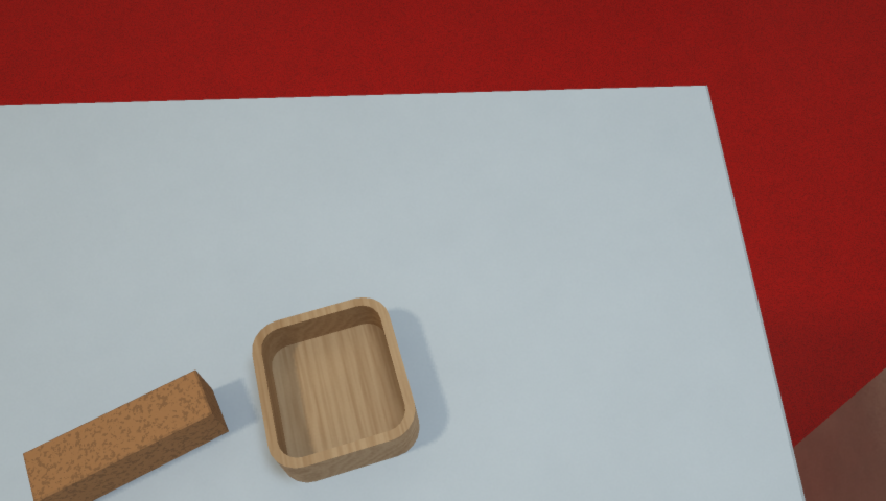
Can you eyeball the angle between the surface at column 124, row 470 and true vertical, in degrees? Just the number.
0

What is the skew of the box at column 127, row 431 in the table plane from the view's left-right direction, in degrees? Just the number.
28

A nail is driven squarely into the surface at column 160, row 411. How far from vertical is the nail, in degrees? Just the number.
0

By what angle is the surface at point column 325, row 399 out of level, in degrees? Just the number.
0

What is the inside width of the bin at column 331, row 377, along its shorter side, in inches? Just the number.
2

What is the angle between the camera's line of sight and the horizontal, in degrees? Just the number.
58

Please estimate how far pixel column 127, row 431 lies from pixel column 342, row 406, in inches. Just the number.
4

